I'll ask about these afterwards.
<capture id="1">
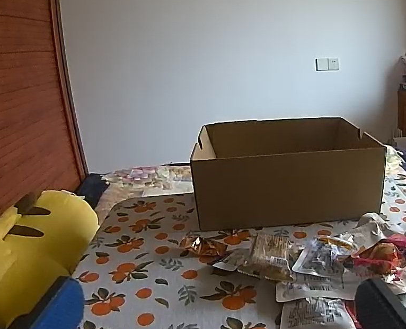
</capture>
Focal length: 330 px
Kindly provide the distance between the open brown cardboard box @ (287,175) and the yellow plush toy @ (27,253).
Around 1.8 ft
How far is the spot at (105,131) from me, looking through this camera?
Around 7.7 ft
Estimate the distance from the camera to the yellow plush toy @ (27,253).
Around 2.0 ft
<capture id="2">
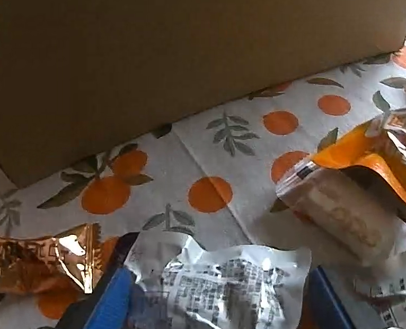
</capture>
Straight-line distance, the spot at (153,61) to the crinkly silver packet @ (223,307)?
Around 0.4 ft
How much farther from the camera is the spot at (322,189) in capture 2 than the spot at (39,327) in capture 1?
0.2 ft
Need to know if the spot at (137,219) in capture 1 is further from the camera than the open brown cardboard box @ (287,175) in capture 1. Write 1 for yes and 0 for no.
1
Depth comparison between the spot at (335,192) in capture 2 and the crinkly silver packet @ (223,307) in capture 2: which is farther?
The spot at (335,192) in capture 2
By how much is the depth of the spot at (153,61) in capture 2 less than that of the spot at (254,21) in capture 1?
6.3 ft
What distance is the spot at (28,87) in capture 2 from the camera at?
Around 0.4 ft
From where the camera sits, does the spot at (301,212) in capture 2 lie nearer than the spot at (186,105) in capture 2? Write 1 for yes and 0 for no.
1
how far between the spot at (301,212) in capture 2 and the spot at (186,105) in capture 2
Around 0.3 ft
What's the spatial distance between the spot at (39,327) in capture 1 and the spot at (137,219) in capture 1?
Around 1.7 ft
